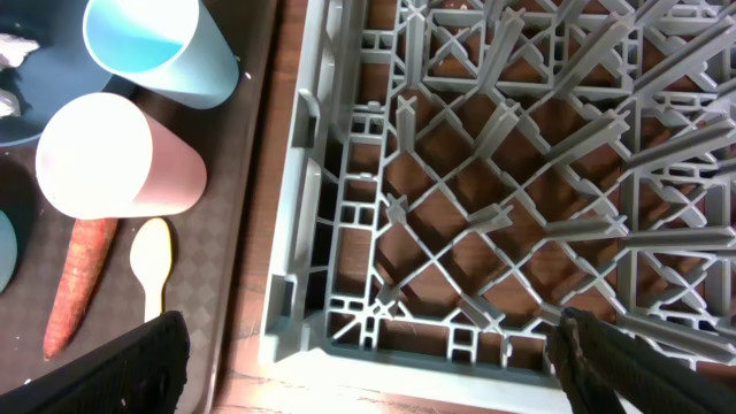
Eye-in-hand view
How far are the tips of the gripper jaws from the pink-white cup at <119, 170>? 0.201 m
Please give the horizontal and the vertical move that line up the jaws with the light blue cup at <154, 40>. Left 0.154 m; up 0.068 m
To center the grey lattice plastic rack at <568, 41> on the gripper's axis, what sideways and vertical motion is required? Right 0.149 m; up 0.067 m
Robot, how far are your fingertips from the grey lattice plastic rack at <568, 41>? 0.279 m
